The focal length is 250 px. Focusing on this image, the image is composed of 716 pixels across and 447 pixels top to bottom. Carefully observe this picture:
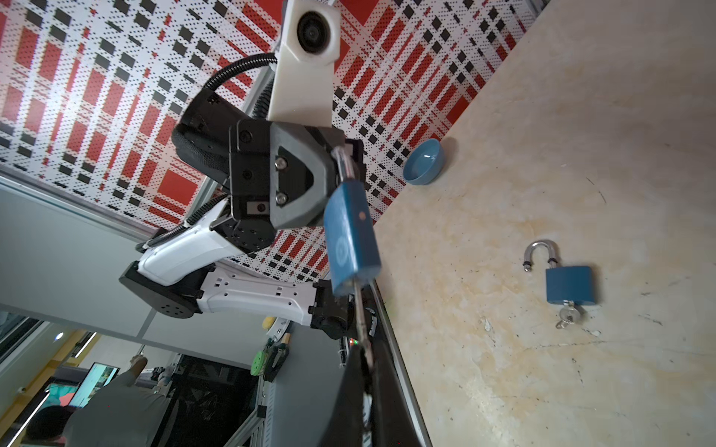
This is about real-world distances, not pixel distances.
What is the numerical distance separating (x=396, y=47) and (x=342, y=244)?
2.142 feet

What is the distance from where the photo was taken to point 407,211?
64.0 centimetres

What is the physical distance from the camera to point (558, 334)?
289 millimetres

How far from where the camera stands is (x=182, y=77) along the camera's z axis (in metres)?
0.544

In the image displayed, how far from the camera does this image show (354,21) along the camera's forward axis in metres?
0.566

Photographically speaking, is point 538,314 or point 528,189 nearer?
point 538,314

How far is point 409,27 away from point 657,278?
619 mm

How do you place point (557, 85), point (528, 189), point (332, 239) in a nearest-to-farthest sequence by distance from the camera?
1. point (332, 239)
2. point (528, 189)
3. point (557, 85)

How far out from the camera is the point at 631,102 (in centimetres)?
33.8

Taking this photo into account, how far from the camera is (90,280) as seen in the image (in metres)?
0.701

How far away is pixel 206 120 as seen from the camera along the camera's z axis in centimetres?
21.8

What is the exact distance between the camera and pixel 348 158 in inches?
4.61

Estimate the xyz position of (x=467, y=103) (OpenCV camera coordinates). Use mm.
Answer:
(292, -301, 701)

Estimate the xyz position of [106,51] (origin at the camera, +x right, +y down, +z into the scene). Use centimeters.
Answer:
(-51.2, -31.2, 50.0)

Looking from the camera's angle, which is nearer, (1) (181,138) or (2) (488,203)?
(1) (181,138)

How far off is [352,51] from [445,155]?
322mm

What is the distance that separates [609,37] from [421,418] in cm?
63.9

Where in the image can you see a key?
(361, 310)
